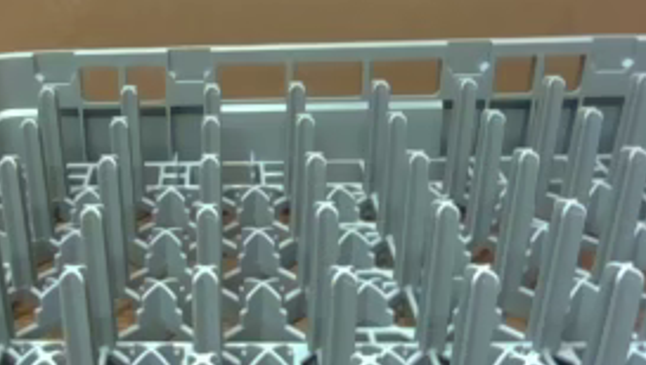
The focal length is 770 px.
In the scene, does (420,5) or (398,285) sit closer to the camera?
(398,285)

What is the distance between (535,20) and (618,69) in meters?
0.07

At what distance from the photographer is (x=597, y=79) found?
0.57 metres

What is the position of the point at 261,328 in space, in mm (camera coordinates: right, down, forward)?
(-33, 74, 394)

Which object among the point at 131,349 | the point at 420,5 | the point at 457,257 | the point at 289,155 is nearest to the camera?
the point at 131,349

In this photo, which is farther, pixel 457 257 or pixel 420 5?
pixel 420 5

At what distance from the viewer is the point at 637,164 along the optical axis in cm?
45.9

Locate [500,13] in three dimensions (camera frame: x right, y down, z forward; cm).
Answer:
(12.5, -12.4, 60.0)

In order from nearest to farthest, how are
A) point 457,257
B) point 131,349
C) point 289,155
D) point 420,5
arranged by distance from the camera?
1. point 131,349
2. point 457,257
3. point 289,155
4. point 420,5

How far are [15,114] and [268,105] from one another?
0.584ft

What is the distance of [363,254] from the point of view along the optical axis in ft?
1.50

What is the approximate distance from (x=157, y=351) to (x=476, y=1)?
374mm

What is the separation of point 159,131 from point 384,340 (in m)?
0.23

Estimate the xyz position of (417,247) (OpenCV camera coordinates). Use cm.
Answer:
(4.8, 3.5, 43.1)

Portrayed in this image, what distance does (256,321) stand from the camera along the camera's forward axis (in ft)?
1.29

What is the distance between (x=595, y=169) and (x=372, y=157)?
14.2 cm

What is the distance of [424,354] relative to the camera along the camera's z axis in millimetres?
386

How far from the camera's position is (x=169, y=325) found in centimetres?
38.3

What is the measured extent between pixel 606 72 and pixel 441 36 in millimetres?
113

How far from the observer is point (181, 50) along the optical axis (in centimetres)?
52.1

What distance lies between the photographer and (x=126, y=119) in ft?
1.67

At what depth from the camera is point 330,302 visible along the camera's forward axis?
313 mm
